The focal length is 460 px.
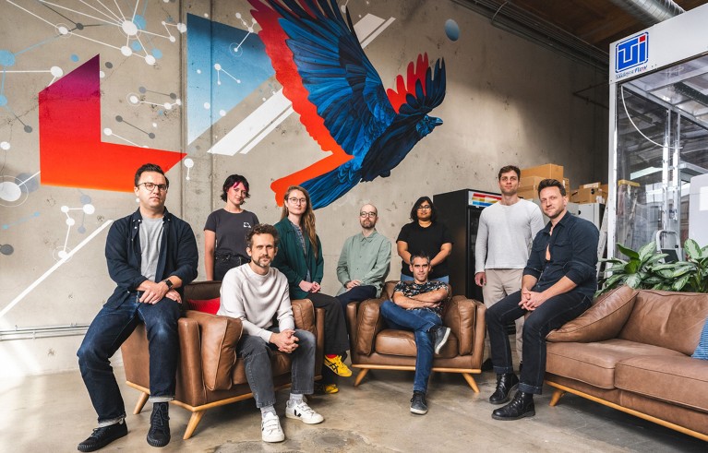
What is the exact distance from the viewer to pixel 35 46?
3482 mm

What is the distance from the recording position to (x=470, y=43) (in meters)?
6.34

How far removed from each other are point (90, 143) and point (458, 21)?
4.84m

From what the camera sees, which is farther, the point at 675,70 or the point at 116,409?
the point at 675,70

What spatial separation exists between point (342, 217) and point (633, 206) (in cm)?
313

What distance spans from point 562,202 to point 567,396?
1280 millimetres

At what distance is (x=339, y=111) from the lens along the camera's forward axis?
16.6ft

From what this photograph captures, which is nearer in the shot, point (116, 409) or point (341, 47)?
point (116, 409)

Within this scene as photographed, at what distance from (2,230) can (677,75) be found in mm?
6064

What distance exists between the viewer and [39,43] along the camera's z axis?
3494 millimetres

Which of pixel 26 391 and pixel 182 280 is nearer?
pixel 182 280

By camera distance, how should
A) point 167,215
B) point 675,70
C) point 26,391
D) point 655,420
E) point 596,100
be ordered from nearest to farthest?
point 655,420
point 167,215
point 26,391
point 675,70
point 596,100

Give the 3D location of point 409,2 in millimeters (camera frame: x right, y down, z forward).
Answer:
(686, -2776, 5660)

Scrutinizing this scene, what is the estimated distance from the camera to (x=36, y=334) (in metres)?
3.45

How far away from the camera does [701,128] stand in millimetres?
4680

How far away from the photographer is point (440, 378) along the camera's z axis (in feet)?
11.1

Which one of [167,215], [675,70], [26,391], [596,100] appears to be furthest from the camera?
[596,100]

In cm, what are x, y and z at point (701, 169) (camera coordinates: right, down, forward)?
(353, -58, 465)

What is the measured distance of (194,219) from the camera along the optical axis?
4.09 m

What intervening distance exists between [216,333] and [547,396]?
2180 mm

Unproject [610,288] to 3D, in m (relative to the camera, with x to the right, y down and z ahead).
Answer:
(1.95, 0.47, 3.48)

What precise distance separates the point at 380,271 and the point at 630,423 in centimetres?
188

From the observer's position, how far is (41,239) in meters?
3.50
